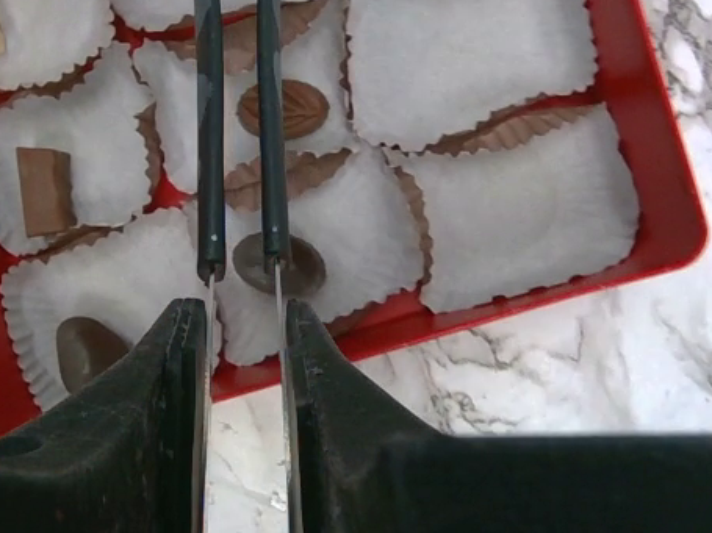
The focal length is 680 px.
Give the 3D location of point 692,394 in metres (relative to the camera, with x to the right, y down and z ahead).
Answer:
(0.131, 0.050, 0.287)

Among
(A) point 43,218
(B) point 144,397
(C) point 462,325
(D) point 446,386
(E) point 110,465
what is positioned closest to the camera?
(E) point 110,465

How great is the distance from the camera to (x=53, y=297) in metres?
0.271

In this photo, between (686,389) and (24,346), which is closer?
(24,346)

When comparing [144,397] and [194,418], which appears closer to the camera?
[144,397]

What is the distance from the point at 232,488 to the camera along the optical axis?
0.287 metres

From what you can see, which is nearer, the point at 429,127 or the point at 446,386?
the point at 429,127

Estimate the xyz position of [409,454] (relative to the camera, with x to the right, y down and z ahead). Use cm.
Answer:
(0.2, 0.9, 3.4)

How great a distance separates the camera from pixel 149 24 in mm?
254

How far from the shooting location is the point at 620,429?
0.288 metres

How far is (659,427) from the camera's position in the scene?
11.35 inches

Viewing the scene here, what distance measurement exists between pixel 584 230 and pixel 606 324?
0.138ft

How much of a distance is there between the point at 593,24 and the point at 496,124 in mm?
49

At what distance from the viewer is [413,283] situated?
10.33 inches

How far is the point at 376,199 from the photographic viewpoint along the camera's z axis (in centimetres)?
26.5

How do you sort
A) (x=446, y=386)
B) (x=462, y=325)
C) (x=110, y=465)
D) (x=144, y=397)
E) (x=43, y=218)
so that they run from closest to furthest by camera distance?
(x=110, y=465)
(x=144, y=397)
(x=462, y=325)
(x=43, y=218)
(x=446, y=386)

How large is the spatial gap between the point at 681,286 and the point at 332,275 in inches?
5.40

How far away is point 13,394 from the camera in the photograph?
0.814ft

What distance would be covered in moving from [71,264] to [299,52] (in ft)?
0.419

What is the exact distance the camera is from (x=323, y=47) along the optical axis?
261mm

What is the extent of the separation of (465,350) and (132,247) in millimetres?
142

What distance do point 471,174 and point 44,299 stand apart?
18.0 cm

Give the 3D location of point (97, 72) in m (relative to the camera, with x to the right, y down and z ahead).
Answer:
(-0.102, -0.077, 0.256)
